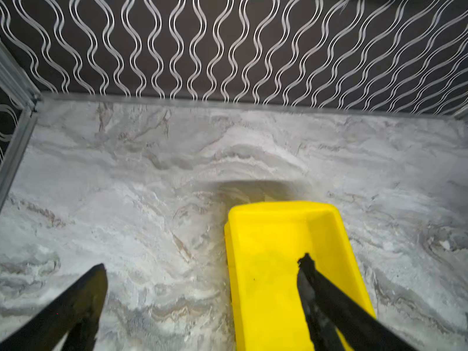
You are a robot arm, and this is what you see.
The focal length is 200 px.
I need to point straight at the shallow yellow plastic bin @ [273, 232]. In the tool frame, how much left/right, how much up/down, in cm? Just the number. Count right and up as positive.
(12.5, -17.1)
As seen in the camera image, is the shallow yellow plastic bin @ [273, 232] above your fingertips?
yes
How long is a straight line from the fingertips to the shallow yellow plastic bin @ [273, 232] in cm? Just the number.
29.7
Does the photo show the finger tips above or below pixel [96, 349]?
above
